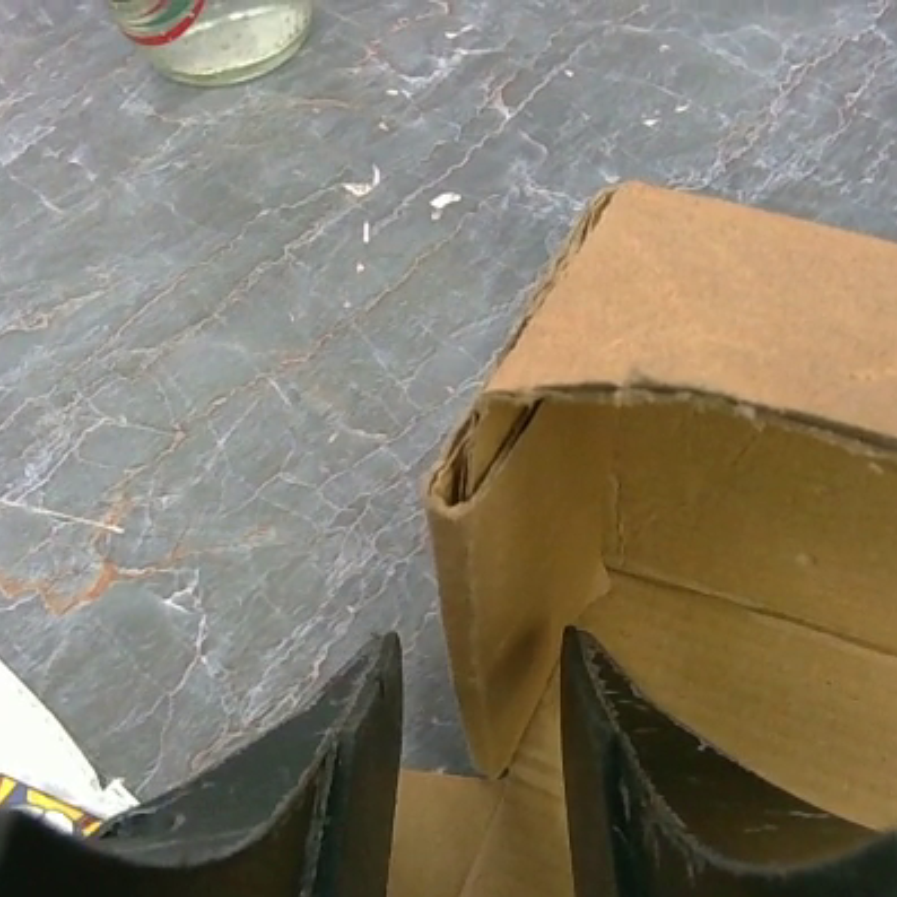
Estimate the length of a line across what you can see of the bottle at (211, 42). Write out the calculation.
Real size ~ 4.9 cm
Endpoints: (134, 42), (301, 42)
Size in pixels = 301 - 134 = 167 px
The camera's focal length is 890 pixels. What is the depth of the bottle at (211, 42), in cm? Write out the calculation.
Distance from the camera = focal length * real size / size in pixels = 890 * 4.9 / 167 = 26.1 cm
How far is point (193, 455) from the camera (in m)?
0.21
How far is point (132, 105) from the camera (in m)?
0.27
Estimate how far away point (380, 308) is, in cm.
22.4
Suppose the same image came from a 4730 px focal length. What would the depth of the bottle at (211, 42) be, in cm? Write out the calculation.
Distance from the camera = focal length * real size / size in pixels = 4730 * 4.9 / 167 = 138.8 cm
